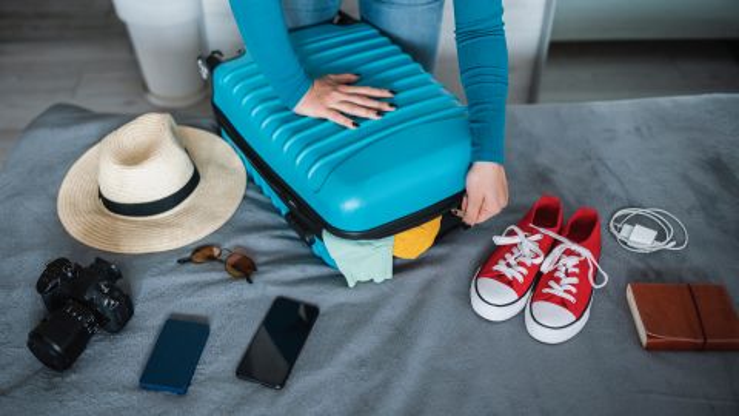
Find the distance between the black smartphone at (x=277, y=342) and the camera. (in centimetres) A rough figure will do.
I'd say 134 centimetres.
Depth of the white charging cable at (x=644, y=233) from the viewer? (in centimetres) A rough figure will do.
The white charging cable at (x=644, y=233) sits about 148 centimetres away.
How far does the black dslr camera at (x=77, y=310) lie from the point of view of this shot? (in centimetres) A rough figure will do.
I'd say 132 centimetres.
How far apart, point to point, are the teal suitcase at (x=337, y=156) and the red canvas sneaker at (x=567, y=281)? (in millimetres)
It comes to 409 millimetres.
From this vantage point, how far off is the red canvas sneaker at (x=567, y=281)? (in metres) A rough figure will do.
Roughly 1.38 metres from the viewpoint.
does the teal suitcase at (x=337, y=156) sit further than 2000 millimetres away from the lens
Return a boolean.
False
